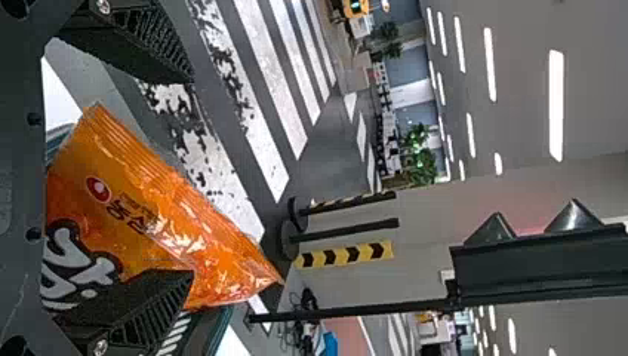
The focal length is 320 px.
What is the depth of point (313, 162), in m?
3.675
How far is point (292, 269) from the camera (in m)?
2.567
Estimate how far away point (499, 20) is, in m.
4.636
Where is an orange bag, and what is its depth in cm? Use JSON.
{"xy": [147, 220], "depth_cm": 17.9}
